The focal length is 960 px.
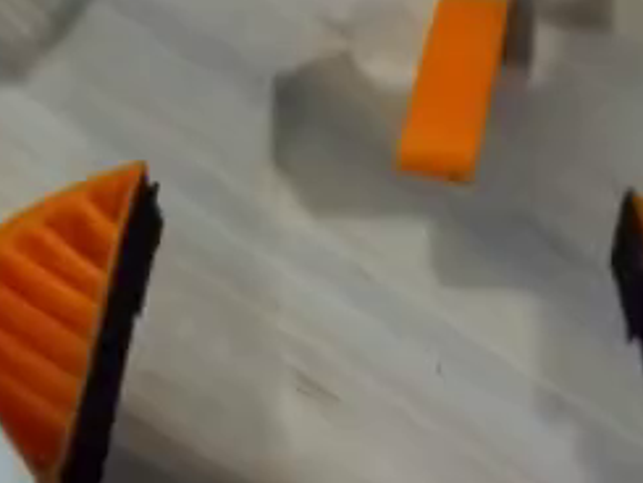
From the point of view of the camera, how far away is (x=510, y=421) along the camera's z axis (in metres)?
0.36

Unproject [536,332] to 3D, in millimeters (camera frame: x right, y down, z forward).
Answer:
(78, 33, 346)

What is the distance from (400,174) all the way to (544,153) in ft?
0.17

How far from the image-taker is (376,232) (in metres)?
0.34

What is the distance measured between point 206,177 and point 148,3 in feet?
0.21

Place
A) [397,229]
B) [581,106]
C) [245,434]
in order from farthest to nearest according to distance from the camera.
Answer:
[245,434]
[397,229]
[581,106]

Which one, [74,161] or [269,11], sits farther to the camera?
[74,161]

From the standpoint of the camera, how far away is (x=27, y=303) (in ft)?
0.58

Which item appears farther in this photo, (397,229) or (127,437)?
(127,437)

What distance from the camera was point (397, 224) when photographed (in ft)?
1.12

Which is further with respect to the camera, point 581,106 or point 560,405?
point 560,405

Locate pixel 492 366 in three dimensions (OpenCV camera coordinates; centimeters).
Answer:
(6.3, 4.6, 35.6)

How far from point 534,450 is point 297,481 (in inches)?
3.74

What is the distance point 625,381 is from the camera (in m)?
0.35

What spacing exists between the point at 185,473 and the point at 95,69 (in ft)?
0.55

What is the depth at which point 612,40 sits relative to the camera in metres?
0.30

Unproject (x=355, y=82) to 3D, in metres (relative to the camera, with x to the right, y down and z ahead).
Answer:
(0.012, -0.055, 0.325)

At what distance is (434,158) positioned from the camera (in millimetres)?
238

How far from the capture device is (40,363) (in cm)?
17.0

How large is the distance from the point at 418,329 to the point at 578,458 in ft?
0.26

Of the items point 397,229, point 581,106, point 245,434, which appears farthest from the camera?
point 245,434

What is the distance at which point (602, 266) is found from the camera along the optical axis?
0.33 meters

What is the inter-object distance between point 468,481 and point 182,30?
0.661 feet
